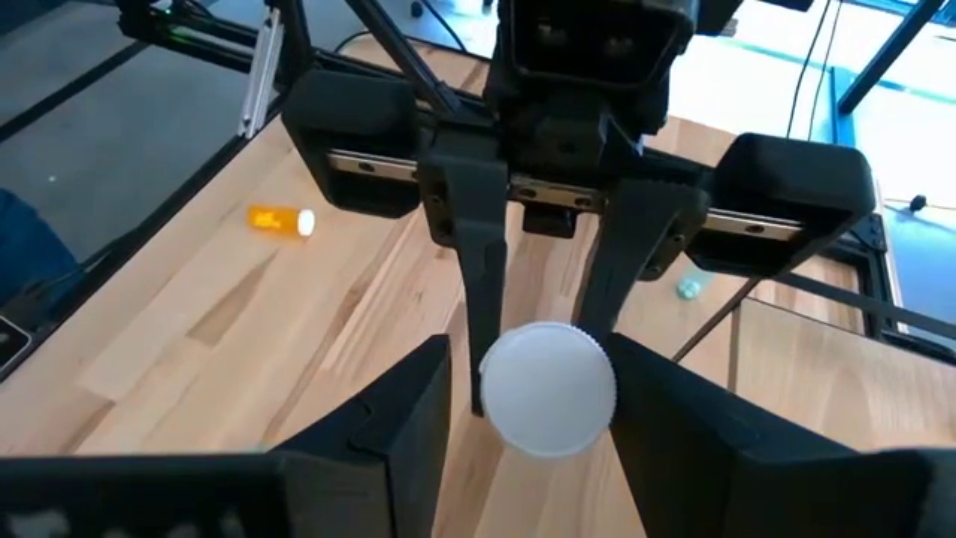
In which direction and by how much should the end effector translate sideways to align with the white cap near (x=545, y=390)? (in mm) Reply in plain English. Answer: Maybe 1mm to the right.
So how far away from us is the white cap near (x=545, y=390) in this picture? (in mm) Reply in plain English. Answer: Close to 96mm.
